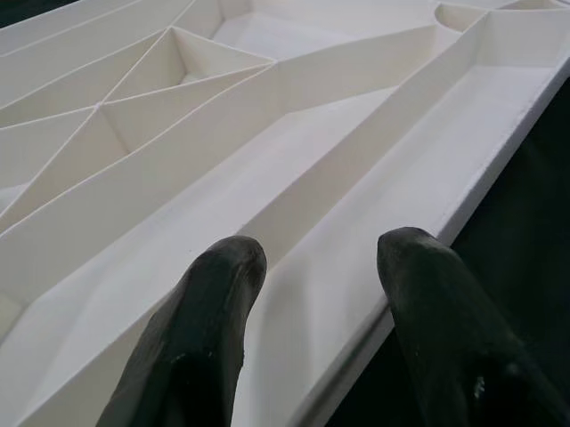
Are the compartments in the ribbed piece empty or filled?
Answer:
Empty
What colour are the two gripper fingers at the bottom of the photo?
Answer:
Black
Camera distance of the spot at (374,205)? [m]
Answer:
As far as I can tell, the spot at (374,205) is 0.156 m from the camera.
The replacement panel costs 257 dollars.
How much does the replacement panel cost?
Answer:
257 dollars
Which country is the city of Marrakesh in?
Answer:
Marrakesh is in Morocco.
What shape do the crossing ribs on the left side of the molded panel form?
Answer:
Triangles
